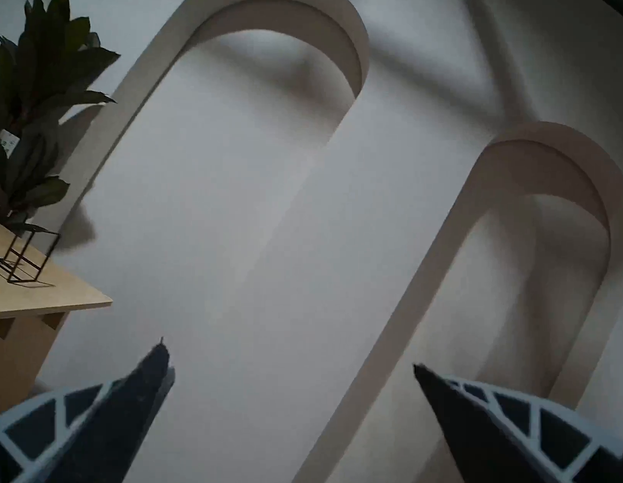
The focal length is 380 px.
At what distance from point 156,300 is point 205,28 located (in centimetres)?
119.4

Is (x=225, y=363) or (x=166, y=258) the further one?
(x=166, y=258)

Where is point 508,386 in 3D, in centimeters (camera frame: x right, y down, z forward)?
(80.0, 57.5, 142.4)

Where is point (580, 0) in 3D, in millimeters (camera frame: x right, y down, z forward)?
(1245, -1130, 1512)

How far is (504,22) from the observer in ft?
4.79

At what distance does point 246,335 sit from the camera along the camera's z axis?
1237 millimetres

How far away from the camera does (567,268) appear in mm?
1509

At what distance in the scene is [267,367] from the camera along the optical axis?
1.22 meters

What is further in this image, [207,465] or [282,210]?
[282,210]

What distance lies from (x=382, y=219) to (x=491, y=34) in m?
0.91

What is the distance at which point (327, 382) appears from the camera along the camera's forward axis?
1223mm

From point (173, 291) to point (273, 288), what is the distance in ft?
1.45

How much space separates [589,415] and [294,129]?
5.229 feet

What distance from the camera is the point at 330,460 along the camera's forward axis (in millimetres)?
1356

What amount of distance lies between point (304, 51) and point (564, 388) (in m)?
1.75

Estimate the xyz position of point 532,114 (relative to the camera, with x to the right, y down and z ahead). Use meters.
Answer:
(0.855, -0.497, 1.401)

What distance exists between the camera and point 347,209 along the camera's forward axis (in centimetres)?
131.4

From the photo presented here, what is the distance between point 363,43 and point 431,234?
812 millimetres

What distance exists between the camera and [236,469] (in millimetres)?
1169

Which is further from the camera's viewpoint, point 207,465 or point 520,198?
point 520,198

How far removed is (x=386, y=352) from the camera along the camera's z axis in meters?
1.43
